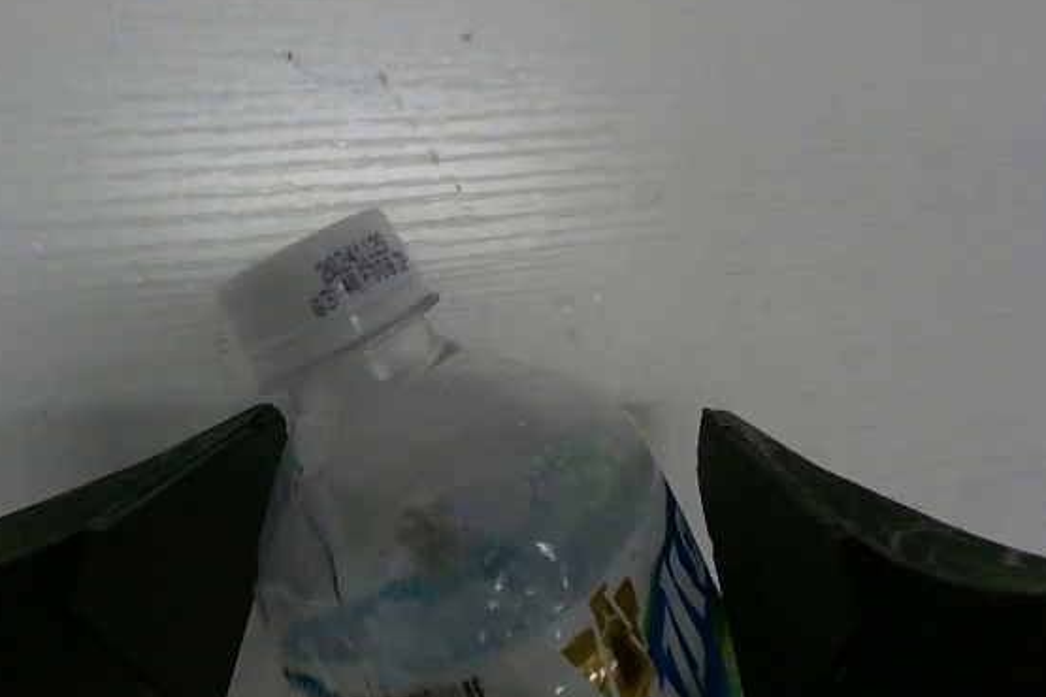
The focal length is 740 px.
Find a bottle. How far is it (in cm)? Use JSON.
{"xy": [489, 599], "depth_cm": 10.6}
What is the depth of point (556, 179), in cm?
16.3
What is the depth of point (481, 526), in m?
0.116
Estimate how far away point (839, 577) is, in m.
0.085
